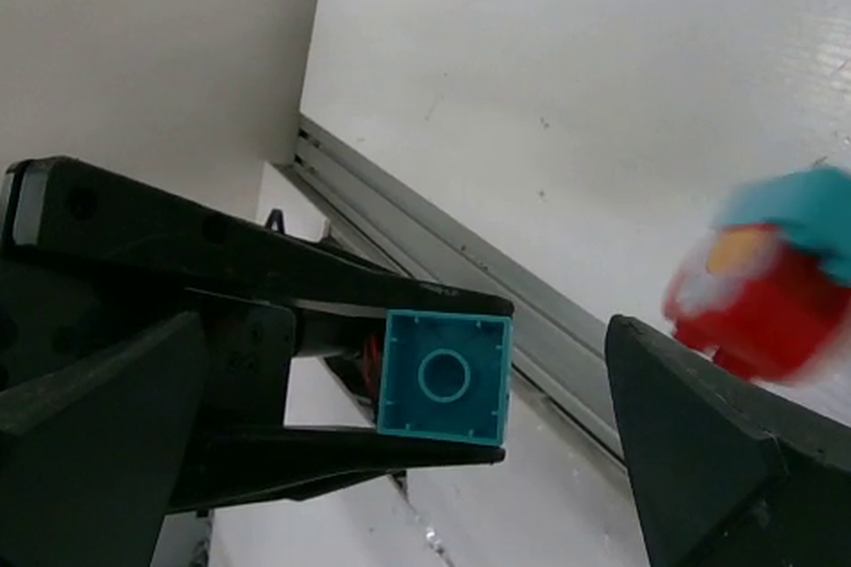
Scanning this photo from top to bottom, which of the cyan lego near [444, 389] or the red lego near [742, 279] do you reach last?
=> The cyan lego
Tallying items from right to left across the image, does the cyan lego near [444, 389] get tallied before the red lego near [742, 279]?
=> No
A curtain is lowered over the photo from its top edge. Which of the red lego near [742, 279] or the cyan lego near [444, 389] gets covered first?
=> The red lego
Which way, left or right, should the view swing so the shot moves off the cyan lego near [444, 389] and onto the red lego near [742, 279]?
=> Right
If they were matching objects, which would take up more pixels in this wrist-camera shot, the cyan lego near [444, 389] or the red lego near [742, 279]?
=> The cyan lego
